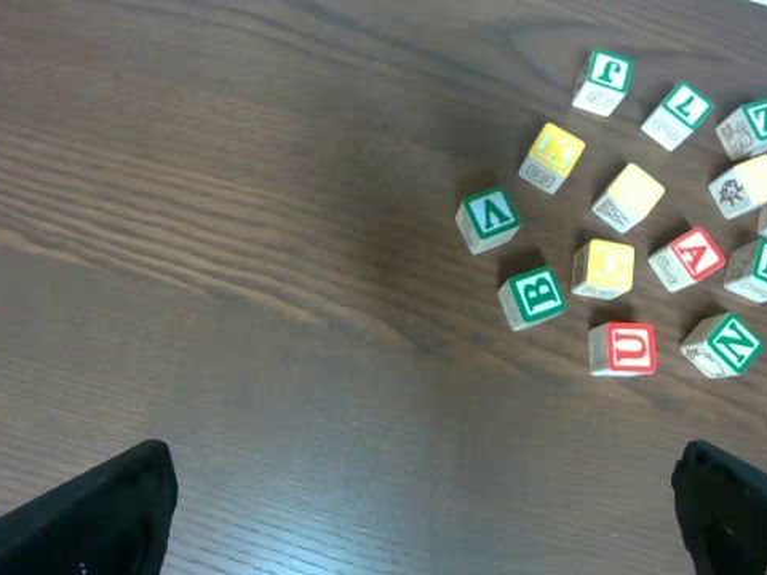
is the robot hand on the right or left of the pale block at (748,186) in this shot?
Left
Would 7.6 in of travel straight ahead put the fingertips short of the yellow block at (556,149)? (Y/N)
Y
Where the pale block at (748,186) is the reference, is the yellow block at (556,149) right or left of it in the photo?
Left
